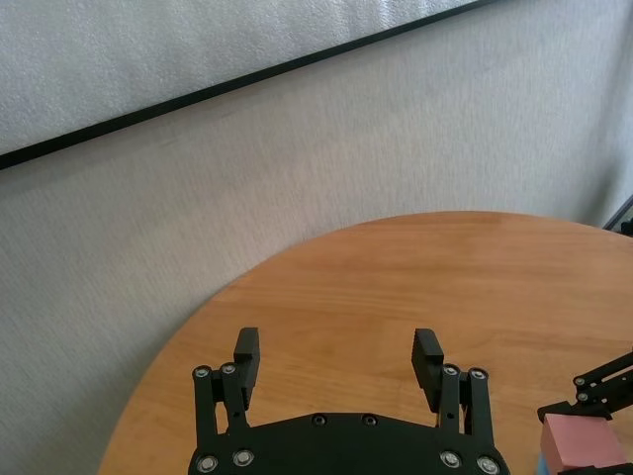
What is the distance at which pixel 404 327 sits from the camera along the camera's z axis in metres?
0.40

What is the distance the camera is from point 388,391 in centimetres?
33.6

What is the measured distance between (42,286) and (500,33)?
2.975ft

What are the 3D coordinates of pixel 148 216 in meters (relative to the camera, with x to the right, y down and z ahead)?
(-0.191, -0.030, 0.453)

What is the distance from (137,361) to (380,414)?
328mm

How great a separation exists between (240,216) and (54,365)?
0.910ft

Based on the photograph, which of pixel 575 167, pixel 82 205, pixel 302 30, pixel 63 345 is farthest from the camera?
pixel 575 167

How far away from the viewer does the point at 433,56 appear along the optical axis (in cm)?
68.2

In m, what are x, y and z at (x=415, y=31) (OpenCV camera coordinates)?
(0.172, -0.348, 0.637)

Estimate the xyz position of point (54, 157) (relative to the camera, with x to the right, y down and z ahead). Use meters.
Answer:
(-0.254, -0.083, 0.380)

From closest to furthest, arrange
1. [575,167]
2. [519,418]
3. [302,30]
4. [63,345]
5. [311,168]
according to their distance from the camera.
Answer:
[519,418] < [63,345] < [302,30] < [311,168] < [575,167]

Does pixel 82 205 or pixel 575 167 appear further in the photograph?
pixel 575 167

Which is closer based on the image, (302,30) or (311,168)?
(302,30)

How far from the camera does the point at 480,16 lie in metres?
0.73

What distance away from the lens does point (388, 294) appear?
0.45 m

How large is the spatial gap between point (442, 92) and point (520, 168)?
0.41 metres

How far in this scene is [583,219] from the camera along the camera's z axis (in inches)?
55.77

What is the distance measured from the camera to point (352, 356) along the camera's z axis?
38.0 centimetres

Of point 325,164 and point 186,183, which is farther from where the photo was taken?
point 325,164

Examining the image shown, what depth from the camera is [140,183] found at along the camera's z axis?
1.436 ft

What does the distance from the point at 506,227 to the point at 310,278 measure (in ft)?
0.87

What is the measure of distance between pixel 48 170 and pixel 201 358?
247 millimetres

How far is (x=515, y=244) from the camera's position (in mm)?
469
